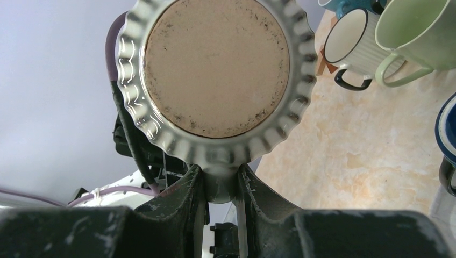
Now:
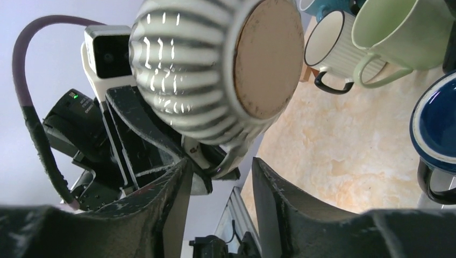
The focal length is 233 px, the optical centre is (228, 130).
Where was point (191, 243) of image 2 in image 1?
[211, 228]
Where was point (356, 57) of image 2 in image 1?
[378, 55]
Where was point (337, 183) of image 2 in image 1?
[353, 175]
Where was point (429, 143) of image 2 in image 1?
[454, 144]
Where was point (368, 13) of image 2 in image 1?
[392, 13]
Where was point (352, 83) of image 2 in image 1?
[370, 80]
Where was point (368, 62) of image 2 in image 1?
[391, 62]
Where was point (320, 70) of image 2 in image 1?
[339, 67]
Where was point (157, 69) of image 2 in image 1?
moved
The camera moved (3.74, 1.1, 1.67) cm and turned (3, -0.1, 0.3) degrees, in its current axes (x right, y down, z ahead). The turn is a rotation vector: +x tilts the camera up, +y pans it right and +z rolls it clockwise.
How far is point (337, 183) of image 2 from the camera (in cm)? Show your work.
Match in image 1: (353, 175)
Lens distortion: small
Corrected for the turn = (353, 175) rotated by (-3, 0.1, -0.3) degrees = (355, 187)
Disparity in x = 355 - 337 = 18 px
Pixels from centre = 355 - 228 = 127 px
Depth = (focal length · move right - pixels from centre · move ahead) / disparity = (233 · 3.74 - 127 · 1.67) / 18 = (871.42 - 212.09) / 18 = 659.33 / 18 = 36.6 cm
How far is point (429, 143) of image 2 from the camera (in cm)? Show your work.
Match in image 1: (454, 144)
Lens distortion: small
Corrected for the turn = (454, 144) rotated by (-3, 0.1, -0.3) degrees = (456, 155)
Disparity in x = 456 - 429 = 27 px
Pixels from centre = 456 - 228 = 228 px
Depth = (focal length · move right - pixels from centre · move ahead) / disparity = (233 · 3.74 - 228 · 1.67) / 27 = (871.42 - 380.76) / 27 = 490.66 / 27 = 18.2 cm
